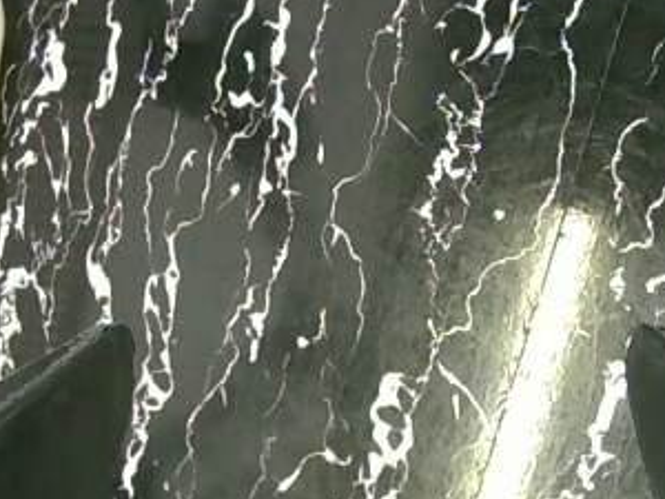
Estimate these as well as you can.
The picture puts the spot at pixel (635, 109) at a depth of 13.4 inches.
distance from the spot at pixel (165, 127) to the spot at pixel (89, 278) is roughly 4.3 inches
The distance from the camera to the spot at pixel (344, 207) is 16.8 inches.
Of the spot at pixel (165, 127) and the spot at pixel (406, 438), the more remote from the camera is the spot at pixel (165, 127).
